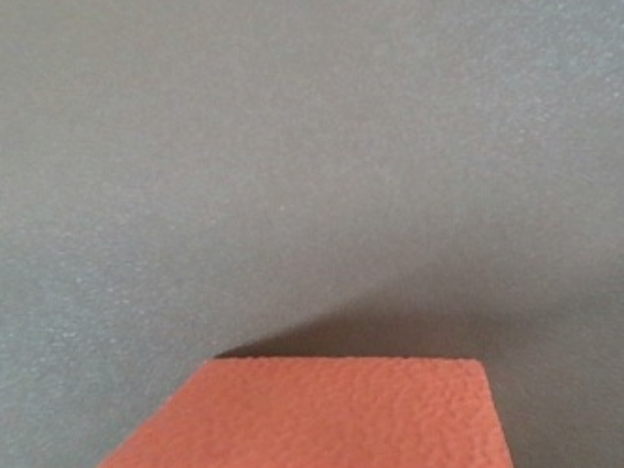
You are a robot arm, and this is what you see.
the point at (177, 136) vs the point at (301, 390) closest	The point at (301, 390).
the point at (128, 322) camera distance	0.164 meters.
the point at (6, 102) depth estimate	0.163 meters.
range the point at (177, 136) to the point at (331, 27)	0.040 meters.
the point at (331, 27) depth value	0.150 meters.
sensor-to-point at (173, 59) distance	0.156 meters.
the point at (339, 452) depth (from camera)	0.107 meters.
